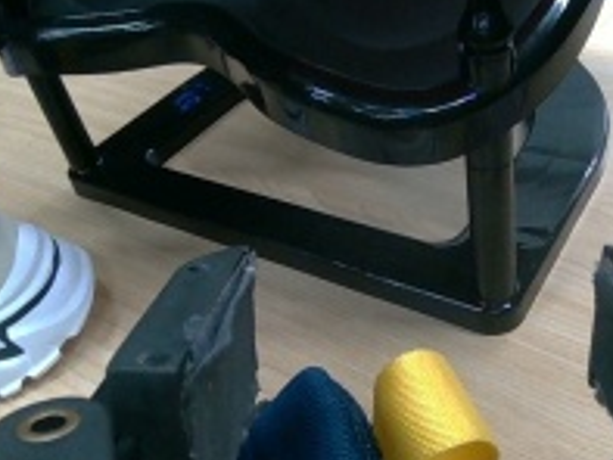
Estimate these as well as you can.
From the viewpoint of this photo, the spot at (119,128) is forty-five centimetres away.
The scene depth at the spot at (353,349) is twenty-seven centimetres.
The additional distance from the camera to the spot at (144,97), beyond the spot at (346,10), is twenty-three centimetres.
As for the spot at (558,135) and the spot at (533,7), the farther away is the spot at (558,135).
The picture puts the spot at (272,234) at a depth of thirty-two centimetres.
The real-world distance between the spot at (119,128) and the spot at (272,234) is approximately eighteen centimetres.
